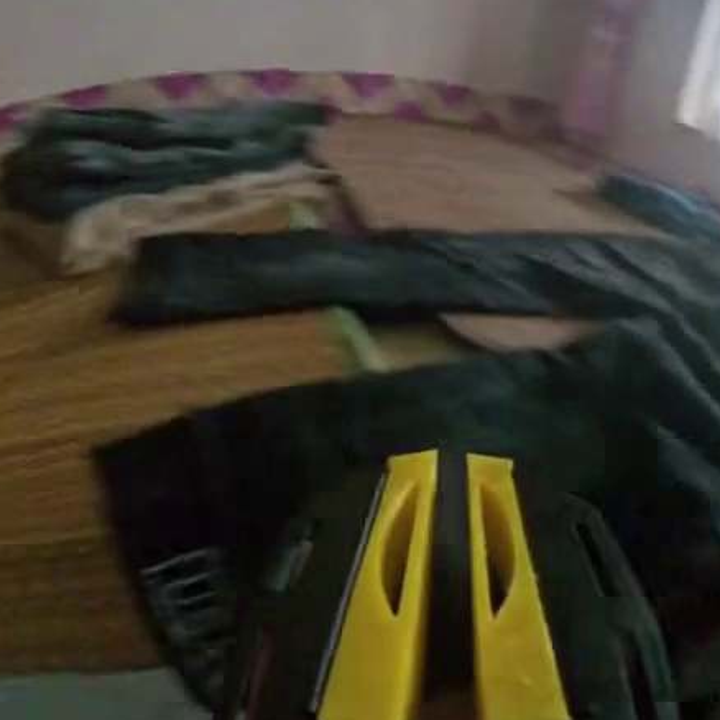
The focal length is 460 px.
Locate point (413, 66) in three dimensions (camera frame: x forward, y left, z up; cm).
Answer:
(204.4, -19.1, 141.8)

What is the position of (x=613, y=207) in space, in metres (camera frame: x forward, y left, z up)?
(0.945, -0.555, 0.371)

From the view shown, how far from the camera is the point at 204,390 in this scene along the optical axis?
0.28 meters

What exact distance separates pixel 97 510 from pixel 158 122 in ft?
1.42

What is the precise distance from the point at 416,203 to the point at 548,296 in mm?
329

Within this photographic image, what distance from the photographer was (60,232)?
405 mm

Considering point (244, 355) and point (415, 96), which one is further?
point (415, 96)

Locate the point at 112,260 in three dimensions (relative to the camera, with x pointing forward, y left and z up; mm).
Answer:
(442, 248, 106)

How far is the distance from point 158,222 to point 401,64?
6.669ft

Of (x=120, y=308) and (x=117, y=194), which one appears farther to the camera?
(x=117, y=194)

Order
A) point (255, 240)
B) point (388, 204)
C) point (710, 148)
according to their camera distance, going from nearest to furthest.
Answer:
point (255, 240)
point (388, 204)
point (710, 148)

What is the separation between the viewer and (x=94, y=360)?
311 mm

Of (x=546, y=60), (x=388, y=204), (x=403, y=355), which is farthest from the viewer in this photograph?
(x=546, y=60)

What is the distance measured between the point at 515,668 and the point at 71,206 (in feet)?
1.76

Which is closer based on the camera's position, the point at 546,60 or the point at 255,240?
the point at 255,240

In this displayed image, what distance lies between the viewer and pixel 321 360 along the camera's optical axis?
31.6 centimetres

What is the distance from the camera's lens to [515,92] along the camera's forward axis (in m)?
2.19

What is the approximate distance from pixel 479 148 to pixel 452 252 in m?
1.10

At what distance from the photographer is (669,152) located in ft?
5.53

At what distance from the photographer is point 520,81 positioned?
7.072 feet

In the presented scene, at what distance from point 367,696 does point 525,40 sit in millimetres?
2724

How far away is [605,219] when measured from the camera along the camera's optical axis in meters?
0.83

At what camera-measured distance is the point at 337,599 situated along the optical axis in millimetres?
76
